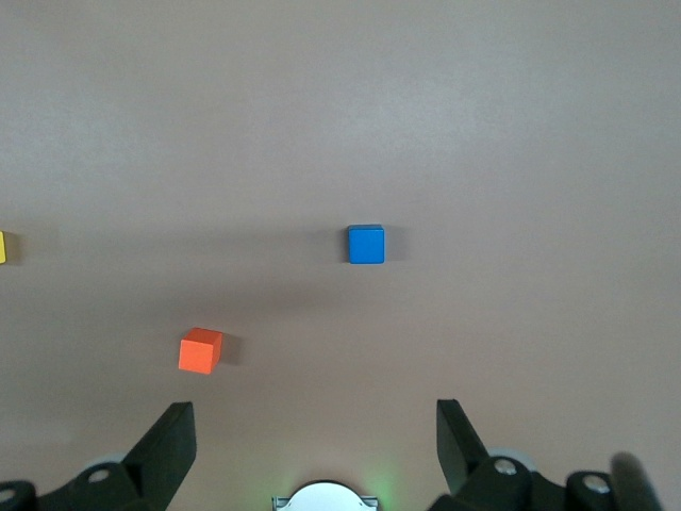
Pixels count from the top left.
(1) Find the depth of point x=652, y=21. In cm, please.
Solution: around 55.4 cm
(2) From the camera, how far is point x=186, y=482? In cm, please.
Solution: around 72.5 cm
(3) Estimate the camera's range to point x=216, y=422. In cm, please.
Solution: around 69.8 cm
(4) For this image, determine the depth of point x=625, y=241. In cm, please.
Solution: around 61.9 cm
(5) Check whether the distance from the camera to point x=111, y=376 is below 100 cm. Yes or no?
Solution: yes
